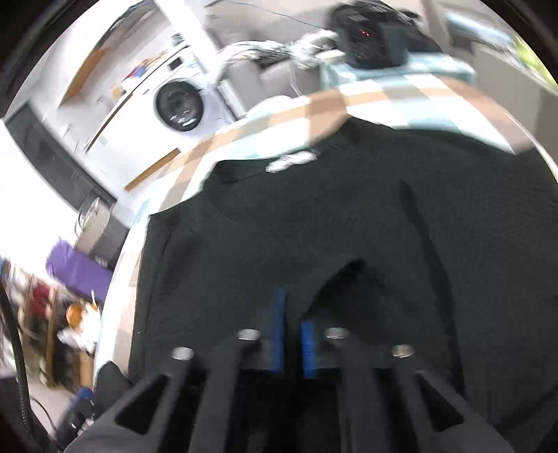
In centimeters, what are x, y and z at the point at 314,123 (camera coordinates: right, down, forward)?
(3.9, -16.7, 27.2)

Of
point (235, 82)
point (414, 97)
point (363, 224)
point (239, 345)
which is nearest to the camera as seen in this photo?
point (239, 345)

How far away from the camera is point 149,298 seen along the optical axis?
18.6 centimetres

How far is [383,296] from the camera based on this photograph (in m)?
0.11

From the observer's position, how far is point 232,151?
1.048 feet

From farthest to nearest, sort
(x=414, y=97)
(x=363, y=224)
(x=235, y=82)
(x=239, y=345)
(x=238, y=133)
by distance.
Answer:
1. (x=235, y=82)
2. (x=238, y=133)
3. (x=414, y=97)
4. (x=363, y=224)
5. (x=239, y=345)

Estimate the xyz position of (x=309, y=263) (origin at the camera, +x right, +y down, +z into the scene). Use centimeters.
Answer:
(1.6, 1.7, 14.7)

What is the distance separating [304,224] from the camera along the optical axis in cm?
17.4

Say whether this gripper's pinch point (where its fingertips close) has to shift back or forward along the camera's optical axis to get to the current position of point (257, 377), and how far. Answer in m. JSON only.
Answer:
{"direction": "back", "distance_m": 0.068}

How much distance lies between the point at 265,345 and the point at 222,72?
1.62 m

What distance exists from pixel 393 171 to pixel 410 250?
0.08 meters

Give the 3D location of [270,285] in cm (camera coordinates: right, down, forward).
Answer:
(-1.2, 3.2, 14.8)

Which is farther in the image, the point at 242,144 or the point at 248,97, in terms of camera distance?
the point at 248,97

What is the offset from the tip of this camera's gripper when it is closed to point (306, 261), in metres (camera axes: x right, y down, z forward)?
(0.012, -0.021, 0.019)

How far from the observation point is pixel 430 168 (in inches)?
5.87

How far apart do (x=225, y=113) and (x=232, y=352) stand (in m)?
1.99

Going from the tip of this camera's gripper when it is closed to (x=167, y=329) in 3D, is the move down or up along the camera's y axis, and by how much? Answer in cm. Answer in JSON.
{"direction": "down", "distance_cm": 4.4}

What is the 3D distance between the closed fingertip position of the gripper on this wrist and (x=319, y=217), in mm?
74

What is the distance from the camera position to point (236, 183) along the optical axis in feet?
0.80

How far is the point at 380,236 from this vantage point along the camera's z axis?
137 mm

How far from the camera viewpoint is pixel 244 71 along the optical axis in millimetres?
1116

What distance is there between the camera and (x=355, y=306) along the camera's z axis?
0.12 metres

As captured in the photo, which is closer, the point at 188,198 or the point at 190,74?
the point at 188,198

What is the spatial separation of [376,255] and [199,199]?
8.52 inches

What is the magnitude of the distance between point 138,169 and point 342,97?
2815mm

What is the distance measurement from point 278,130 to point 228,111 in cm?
167.9

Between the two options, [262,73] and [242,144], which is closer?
[242,144]
